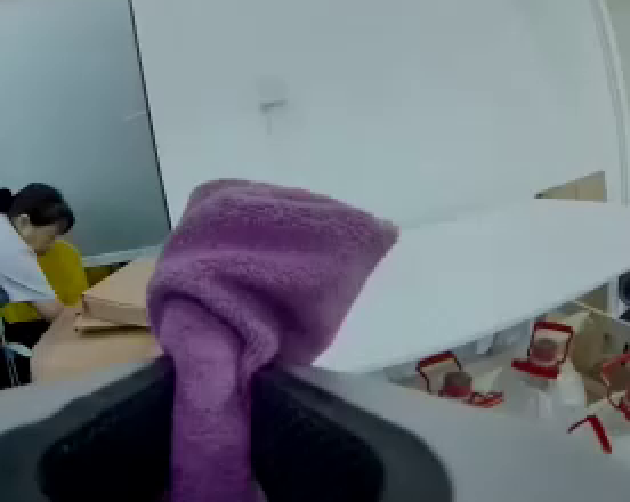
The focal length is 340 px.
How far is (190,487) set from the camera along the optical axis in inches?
3.73

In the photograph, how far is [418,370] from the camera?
854mm

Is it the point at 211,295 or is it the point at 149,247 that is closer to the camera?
the point at 211,295

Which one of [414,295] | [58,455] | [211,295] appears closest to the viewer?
[58,455]

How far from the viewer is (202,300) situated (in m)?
0.099

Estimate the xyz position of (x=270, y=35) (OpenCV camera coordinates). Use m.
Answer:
(-0.108, -0.676, 0.958)

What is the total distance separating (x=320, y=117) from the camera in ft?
3.517

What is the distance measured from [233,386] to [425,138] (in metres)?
1.279

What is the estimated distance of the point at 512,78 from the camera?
1353 mm

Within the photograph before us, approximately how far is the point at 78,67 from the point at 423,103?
1344mm

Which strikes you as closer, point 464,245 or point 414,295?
point 414,295

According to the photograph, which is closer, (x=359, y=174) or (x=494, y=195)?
(x=359, y=174)

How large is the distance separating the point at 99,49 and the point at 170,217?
815 mm

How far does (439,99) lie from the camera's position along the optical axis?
122.1 centimetres

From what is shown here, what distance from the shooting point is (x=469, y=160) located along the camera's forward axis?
1.316 metres

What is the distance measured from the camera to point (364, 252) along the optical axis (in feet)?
0.368

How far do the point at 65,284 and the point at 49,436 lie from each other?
1.323 meters

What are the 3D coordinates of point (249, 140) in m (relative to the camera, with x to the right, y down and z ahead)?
(-0.189, -0.337, 1.006)

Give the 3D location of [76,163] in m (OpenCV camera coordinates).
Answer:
(-0.926, -0.332, 1.103)

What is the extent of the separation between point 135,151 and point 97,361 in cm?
85.1

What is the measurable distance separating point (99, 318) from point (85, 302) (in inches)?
2.14

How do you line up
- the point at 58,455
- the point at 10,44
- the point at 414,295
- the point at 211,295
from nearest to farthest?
the point at 58,455 → the point at 211,295 → the point at 414,295 → the point at 10,44

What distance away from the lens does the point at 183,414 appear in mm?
95
